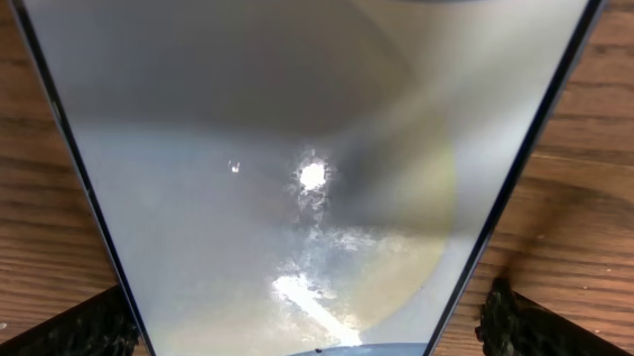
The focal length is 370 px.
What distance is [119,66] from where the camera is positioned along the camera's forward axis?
0.058 meters

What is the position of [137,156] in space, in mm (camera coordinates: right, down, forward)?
(-33, -4, 67)

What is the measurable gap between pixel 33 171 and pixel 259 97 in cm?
5.1

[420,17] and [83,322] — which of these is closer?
[420,17]

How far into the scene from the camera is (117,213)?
75 mm

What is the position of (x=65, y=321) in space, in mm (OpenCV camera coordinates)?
(-49, 28, 71)

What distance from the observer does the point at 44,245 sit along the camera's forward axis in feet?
0.282

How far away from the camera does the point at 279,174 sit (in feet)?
0.224

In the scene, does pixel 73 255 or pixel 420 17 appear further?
pixel 73 255

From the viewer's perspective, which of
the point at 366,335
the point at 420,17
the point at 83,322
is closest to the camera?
the point at 420,17

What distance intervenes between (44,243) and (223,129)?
0.058m

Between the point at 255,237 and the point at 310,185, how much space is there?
0.058 feet

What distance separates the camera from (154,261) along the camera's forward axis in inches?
3.21

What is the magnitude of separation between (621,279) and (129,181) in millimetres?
117

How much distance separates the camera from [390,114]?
62 mm

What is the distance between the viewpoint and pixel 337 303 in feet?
0.289

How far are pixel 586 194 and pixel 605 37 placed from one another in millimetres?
33

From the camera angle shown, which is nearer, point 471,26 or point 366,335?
point 471,26

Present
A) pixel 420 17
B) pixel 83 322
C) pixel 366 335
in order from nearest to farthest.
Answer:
pixel 420 17 < pixel 83 322 < pixel 366 335

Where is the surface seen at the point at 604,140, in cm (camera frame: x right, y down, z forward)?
(5.3, -0.7, 6.7)

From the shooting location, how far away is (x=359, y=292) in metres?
0.086

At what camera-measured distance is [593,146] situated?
0.068 meters

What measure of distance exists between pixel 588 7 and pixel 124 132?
0.251ft
